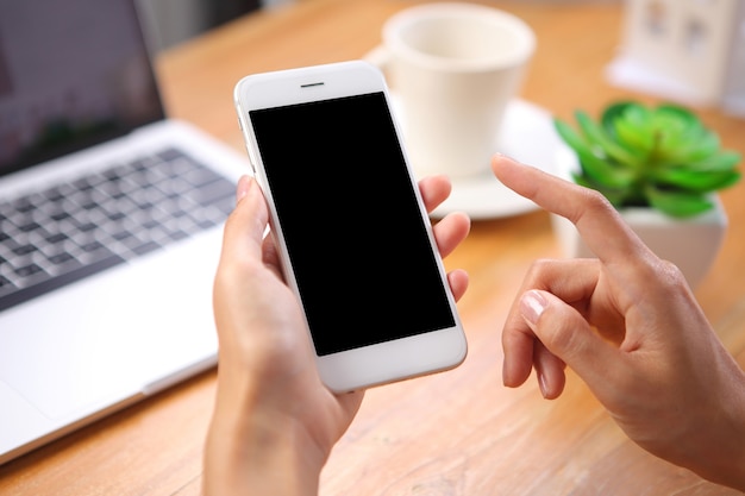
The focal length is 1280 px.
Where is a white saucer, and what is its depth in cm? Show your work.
Position in the image: (518, 145)
Edge pixels: (440, 217), (550, 114)
Size in the image = √((550 − 440)² + (217 − 114)²) = 151 px
Real size ≈ 9.1 cm
Depth = focal length × real size / size in the image = 1280 × 9.1 / 151 = 77.1 cm
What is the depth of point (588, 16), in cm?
100.9
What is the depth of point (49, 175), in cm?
74.5
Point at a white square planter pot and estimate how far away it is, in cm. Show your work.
Position in the image: (658, 234)
Edge pixels: (551, 217), (720, 245)
Size in the image = √((720 − 551)² + (245 − 217)²) = 171 px
Real size ≈ 8.8 cm
Depth = focal length × real size / size in the image = 1280 × 8.8 / 171 = 65.9 cm
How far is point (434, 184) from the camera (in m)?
0.61
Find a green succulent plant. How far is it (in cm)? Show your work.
Position in the image: (651, 158)
Edge pixels: (558, 132), (739, 177)
Size in the image = √((739 − 558)² + (177 − 132)²) = 187 px
Real size ≈ 9.7 cm
Depth = focal length × real size / size in the image = 1280 × 9.7 / 187 = 66.4 cm
